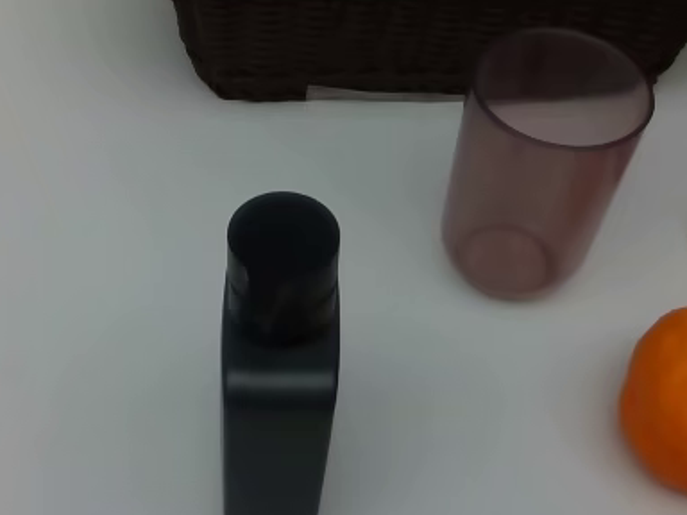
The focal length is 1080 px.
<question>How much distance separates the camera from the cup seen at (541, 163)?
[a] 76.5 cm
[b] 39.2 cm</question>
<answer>b</answer>
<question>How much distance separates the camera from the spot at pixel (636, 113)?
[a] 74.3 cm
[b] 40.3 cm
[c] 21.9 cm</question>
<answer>b</answer>
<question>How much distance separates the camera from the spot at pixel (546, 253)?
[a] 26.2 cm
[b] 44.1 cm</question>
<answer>b</answer>
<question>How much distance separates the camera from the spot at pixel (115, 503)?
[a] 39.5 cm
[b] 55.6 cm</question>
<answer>a</answer>
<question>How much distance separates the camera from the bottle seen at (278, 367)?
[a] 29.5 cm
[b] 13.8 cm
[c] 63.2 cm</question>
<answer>a</answer>
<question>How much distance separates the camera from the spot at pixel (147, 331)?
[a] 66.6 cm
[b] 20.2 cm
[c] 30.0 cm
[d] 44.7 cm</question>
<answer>d</answer>
